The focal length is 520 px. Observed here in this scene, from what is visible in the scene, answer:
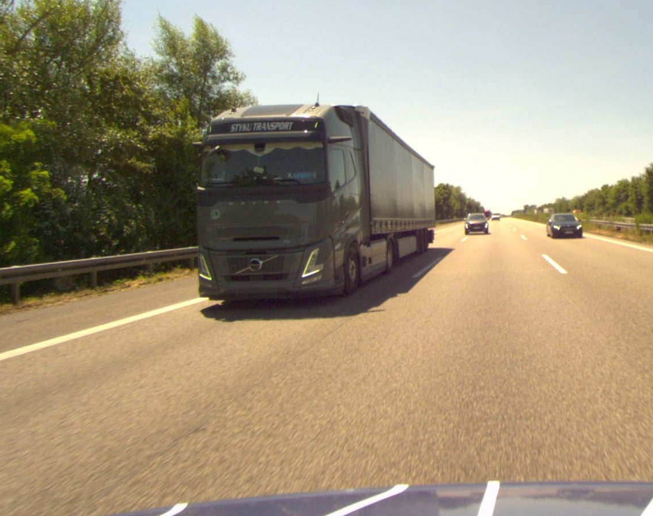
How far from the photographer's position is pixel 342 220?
1038 centimetres

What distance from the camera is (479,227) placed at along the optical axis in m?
37.7

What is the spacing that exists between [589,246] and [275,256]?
54.7ft

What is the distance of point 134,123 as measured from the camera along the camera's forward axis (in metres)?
23.0

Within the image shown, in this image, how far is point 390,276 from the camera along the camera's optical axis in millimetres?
14263

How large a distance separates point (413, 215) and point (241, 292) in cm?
974

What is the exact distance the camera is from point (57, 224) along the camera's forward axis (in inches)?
708

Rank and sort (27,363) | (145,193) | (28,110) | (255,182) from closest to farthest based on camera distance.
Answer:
(27,363) → (255,182) → (28,110) → (145,193)

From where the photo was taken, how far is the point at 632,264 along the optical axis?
13344 mm

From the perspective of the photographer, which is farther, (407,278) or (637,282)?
(407,278)

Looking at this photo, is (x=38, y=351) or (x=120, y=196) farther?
(x=120, y=196)

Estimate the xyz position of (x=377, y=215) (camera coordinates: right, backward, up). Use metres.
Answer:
(1.32, -12.90, 1.02)

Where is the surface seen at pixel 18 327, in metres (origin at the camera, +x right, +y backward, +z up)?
(-4.82, -11.00, -1.11)

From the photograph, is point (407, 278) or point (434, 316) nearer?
point (434, 316)

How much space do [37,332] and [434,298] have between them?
646 centimetres

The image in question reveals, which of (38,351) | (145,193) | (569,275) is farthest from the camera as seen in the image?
(145,193)

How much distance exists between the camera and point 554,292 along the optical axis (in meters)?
9.76

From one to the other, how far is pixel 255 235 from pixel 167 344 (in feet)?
7.63

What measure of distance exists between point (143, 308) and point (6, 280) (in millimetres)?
2431

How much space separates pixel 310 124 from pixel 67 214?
10453 millimetres

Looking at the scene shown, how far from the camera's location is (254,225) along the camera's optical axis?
32.2 feet

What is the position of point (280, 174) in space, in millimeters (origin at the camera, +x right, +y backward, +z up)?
(-805, -11909, 1785)

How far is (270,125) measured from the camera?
10.1 metres
